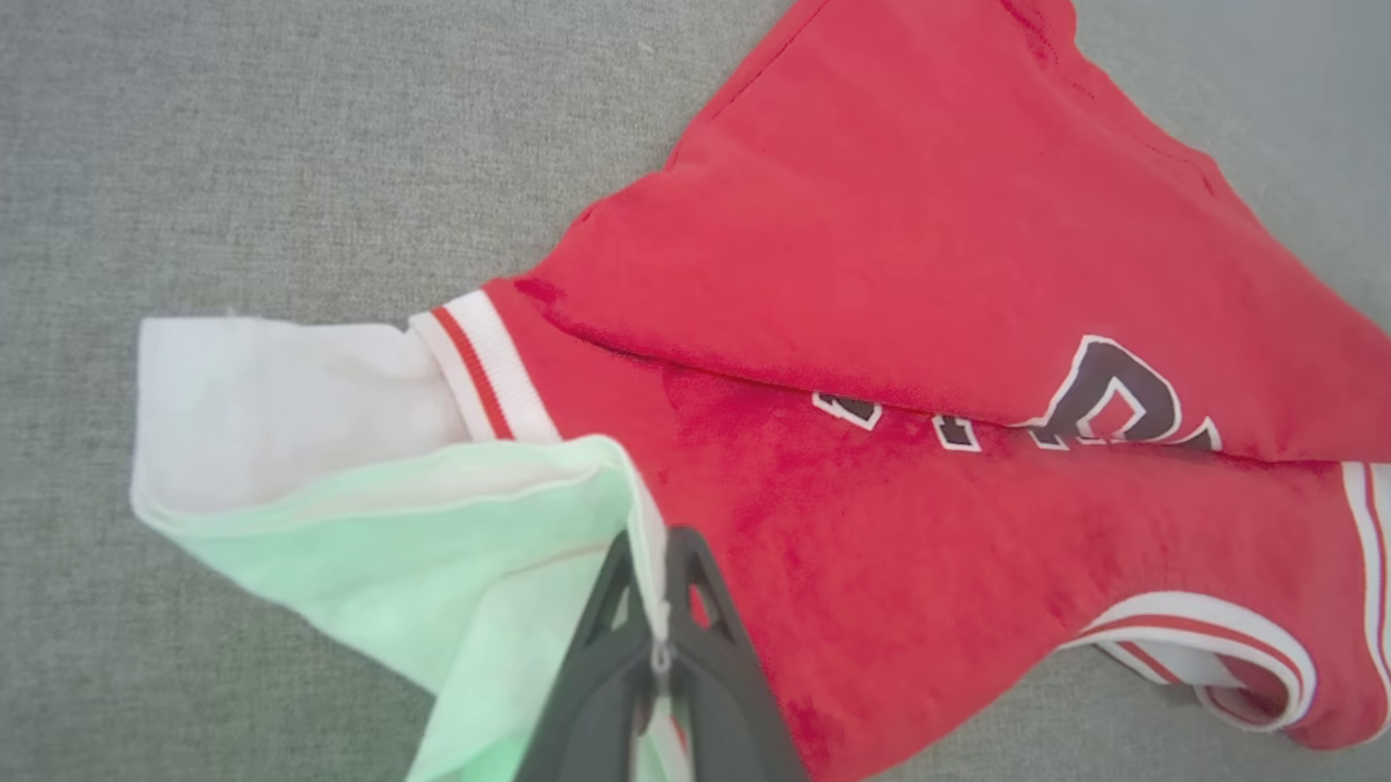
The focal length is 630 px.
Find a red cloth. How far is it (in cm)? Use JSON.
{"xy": [928, 241], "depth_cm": 19.5}
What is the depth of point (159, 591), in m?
0.120
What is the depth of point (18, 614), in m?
0.113
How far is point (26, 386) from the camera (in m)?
0.121
